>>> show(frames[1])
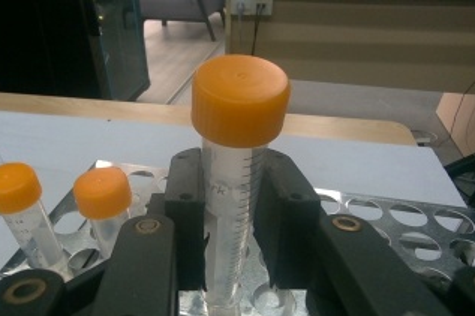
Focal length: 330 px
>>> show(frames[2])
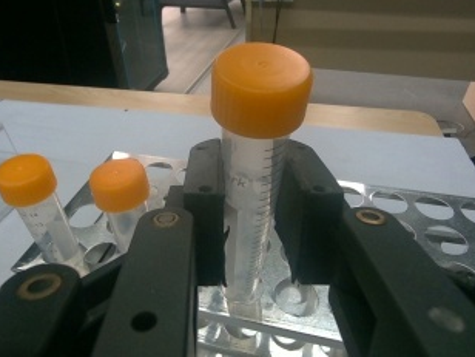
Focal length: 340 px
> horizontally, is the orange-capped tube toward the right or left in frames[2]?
left
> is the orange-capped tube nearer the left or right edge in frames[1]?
left
